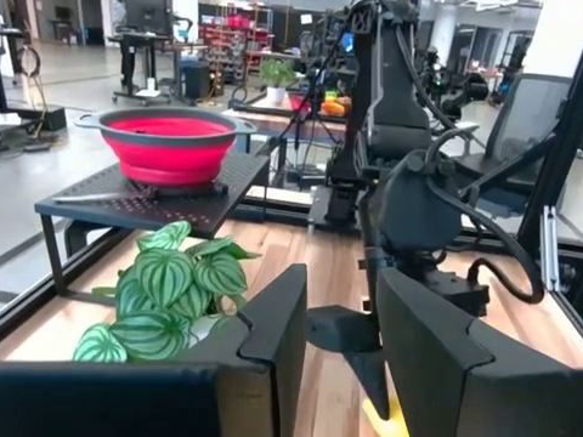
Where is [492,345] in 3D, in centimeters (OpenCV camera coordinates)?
(3.3, 2.1, 6.2)

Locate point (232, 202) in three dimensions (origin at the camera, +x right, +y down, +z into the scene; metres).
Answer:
(-0.078, -0.022, 0.527)

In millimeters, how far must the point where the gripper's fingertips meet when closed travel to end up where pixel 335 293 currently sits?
492

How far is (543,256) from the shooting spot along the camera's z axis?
67.8cm

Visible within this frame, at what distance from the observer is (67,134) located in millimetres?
4276

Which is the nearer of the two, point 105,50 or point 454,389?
point 454,389

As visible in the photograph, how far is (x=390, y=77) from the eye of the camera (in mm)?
411

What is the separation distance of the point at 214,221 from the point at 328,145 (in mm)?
1310

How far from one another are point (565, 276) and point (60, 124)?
15.233ft

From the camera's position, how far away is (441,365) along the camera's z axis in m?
0.065

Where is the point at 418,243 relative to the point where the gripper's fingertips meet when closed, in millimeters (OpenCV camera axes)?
(80, -1, 181)

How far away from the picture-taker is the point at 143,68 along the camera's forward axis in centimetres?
499.6

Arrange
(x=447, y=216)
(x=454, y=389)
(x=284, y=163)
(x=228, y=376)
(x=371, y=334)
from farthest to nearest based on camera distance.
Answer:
1. (x=284, y=163)
2. (x=371, y=334)
3. (x=447, y=216)
4. (x=454, y=389)
5. (x=228, y=376)

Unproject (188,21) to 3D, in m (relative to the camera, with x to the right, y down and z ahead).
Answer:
(-1.217, -2.349, 4.733)

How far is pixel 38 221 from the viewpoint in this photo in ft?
8.266

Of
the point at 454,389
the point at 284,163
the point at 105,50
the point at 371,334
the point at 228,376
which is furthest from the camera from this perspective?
the point at 105,50

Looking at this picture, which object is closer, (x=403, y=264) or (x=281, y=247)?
(x=403, y=264)

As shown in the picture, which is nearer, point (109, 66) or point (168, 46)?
point (168, 46)

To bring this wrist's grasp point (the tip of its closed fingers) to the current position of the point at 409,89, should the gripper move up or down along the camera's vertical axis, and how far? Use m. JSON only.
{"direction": "up", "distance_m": 0.154}

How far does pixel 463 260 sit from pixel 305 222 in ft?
1.008

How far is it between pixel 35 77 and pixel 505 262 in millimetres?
5292

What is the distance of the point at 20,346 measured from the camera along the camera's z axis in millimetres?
446

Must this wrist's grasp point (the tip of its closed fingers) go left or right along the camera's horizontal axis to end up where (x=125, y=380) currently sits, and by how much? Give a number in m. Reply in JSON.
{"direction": "left", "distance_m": 0.029}

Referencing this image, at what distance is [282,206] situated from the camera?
0.832 metres

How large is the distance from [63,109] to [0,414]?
4900 mm

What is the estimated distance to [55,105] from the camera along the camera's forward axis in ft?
14.821

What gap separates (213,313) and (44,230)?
0.835ft
